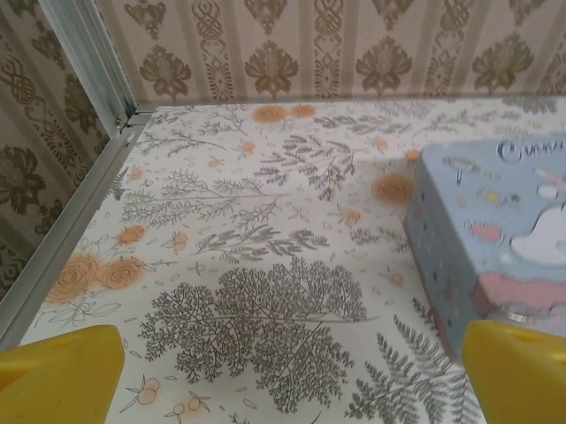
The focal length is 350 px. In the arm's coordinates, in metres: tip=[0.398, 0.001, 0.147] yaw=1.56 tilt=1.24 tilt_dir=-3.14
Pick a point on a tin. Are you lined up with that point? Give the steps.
Tin: at (495, 238)
Spot straight below the gripper: below the picture
Gap right in the picture ~ 0.105 m
Gap up in the picture ~ 0.075 m
Picture right, in the arm's axes = (cos(yaw), sin(yaw)) = (cos(1.56), sin(1.56)) = (0.011, 1.000)
Picture up, in the arm's axes = (-sin(yaw), cos(yaw)) = (-1.000, 0.011)
Move = gap right * picture right + gap up * picture up = 0.105 * (0.011, 1.000) + 0.075 * (-1.000, 0.011) = (-0.074, 0.106) m
Target = tip + move = (0.398, 0.001) + (-0.074, 0.106) = (0.324, 0.107) m
Distance to move = sqrt((-0.074)**2 + 0.106**2) = 0.129 m
Lined up (within 0.02 m)? 0.129 >= 0.02, so no
